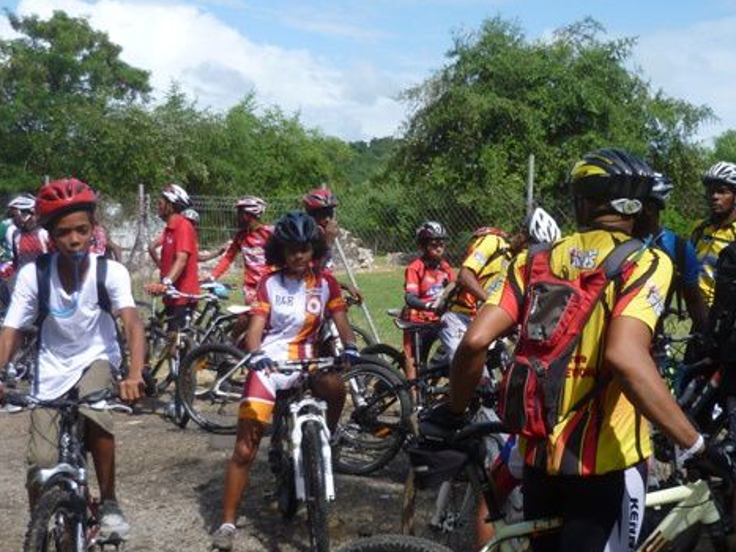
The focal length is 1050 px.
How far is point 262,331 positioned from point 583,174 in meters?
3.05

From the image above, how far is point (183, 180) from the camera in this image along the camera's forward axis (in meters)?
37.4

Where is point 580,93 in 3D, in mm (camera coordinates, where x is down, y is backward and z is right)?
(-5009, -28617, 5853)

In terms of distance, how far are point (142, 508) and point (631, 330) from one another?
4.62 m

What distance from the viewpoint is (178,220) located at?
1001cm

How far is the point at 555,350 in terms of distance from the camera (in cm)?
309

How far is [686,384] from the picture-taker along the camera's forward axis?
5524 mm

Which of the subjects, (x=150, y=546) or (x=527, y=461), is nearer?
(x=527, y=461)

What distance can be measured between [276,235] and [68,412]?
183cm

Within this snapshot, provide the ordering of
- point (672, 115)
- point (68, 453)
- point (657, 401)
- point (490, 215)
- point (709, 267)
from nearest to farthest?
point (657, 401)
point (68, 453)
point (709, 267)
point (490, 215)
point (672, 115)

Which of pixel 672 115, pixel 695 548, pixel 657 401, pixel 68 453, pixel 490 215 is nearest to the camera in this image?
pixel 657 401

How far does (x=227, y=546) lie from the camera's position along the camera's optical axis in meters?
5.82

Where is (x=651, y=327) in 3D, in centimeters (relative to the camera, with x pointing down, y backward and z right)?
(15, -296, 81)

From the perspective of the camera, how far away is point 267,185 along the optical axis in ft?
159

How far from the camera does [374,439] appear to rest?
762cm

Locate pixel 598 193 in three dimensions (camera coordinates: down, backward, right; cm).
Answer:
(-26, -327, 72)

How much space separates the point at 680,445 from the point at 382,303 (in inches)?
618

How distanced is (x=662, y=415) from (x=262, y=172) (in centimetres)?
4554

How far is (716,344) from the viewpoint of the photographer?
431cm

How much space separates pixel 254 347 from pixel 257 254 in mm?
4139

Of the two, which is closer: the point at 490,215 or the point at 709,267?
the point at 709,267

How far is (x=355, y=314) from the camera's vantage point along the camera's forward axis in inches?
633

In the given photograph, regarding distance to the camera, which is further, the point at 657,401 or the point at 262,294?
the point at 262,294
